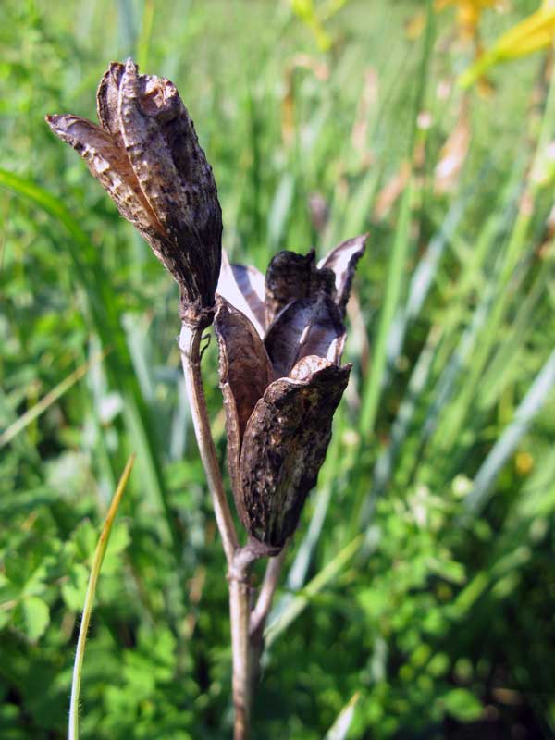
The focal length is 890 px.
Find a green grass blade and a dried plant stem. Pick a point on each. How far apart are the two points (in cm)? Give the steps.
Green grass blade: pixel (310, 591), depth ≈ 16.6 cm
Dried plant stem: pixel (205, 436), depth ≈ 10.2 cm
Gap across the image ≈ 3.7 cm
Depth gap = 16.6 - 10.2 = 6.4 cm
Straight-line distance = √(gap across the image² + depth gap²) = √(3.7² + 6.4²) = 7.4 cm
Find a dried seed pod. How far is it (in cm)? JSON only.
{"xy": [155, 178], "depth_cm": 8.8}
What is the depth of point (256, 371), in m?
0.10
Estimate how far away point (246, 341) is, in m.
0.10
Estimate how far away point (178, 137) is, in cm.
8.9
